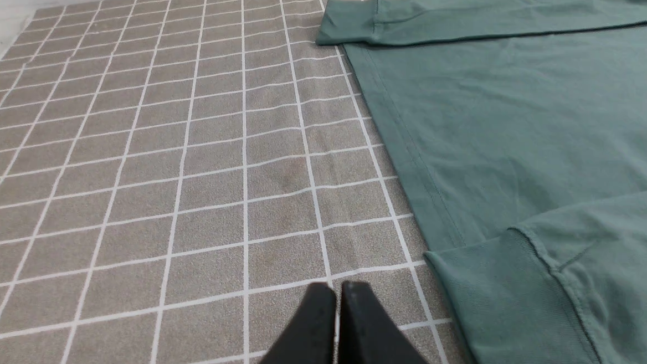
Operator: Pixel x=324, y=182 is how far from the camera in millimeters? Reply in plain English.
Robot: I'd say 347 millimeters.
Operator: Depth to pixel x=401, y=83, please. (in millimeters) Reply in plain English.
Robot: About 439 millimeters.
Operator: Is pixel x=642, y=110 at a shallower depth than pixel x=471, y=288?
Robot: No.
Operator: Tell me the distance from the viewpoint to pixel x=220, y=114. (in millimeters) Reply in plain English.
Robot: 433 millimeters, roughly.
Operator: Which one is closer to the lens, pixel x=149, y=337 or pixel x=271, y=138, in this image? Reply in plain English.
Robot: Pixel x=149, y=337 is closer.
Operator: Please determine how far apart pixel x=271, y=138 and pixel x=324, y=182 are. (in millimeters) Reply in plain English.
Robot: About 73 millimeters, straight-line.
